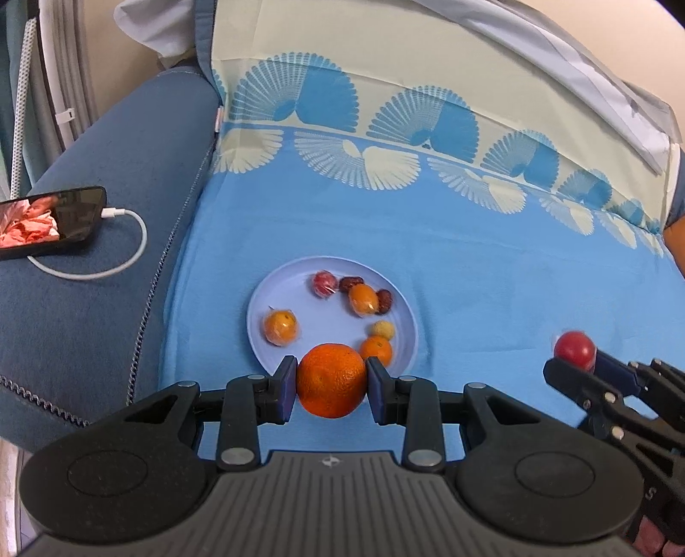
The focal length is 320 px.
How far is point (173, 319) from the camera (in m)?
0.333
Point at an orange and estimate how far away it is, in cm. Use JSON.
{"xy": [332, 381], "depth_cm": 12.7}
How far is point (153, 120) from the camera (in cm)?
37.3
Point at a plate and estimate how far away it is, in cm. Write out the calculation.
Pixel: (338, 323)
Edges: (246, 313), (414, 316)
Span in pixels = sqrt((414 - 246)**2 + (316 - 313)**2) = 168 px
Real span ~ 20.5 cm
Distance = focal length * real span / span in pixels = 320 * 20.5 / 168 = 39.0 cm
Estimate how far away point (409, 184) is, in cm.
61.6
